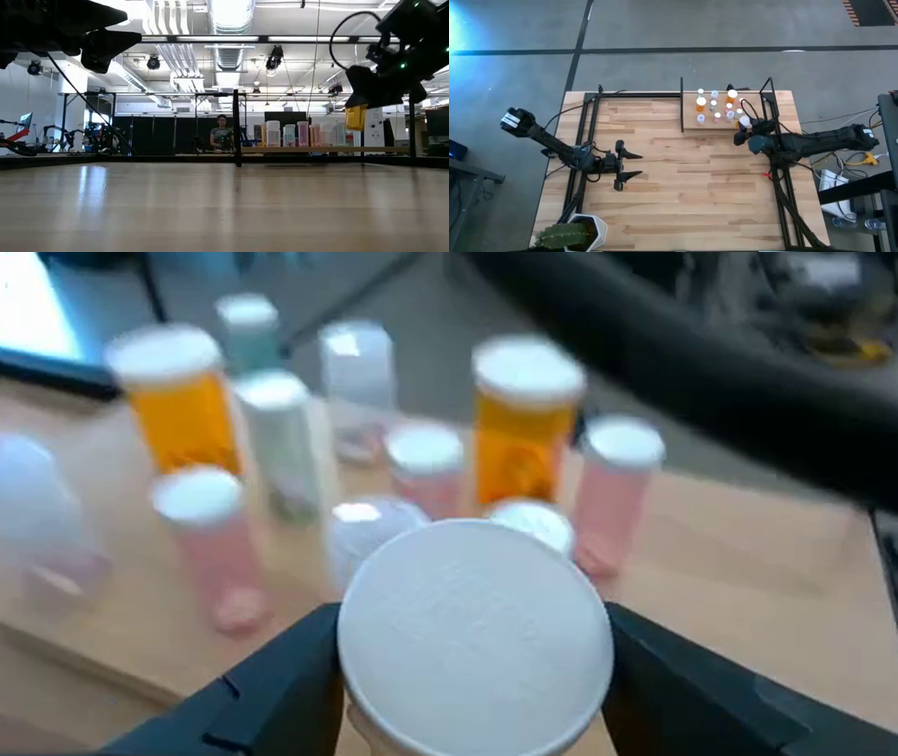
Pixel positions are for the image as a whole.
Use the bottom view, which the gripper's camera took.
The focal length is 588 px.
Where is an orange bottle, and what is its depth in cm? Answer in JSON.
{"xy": [459, 685], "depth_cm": 8.6}
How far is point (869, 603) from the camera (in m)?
0.24
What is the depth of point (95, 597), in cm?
23.5
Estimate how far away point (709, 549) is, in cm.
25.8
